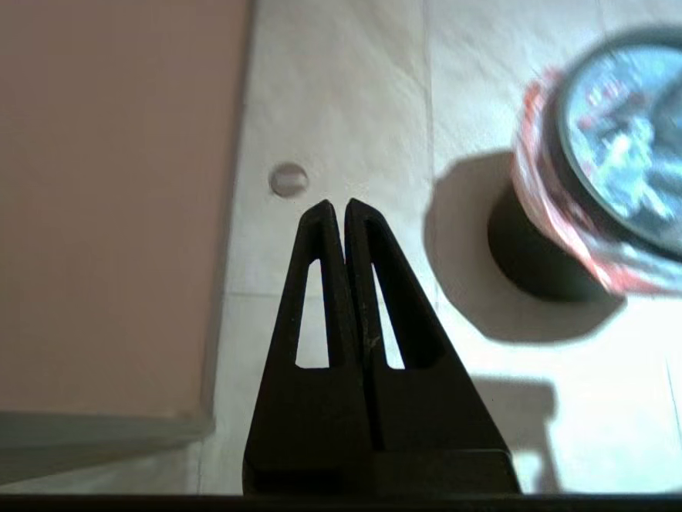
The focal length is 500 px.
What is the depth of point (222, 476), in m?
0.627
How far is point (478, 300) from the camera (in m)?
0.696
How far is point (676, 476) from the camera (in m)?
0.613
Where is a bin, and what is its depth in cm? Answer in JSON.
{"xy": [535, 261], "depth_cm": 61.8}
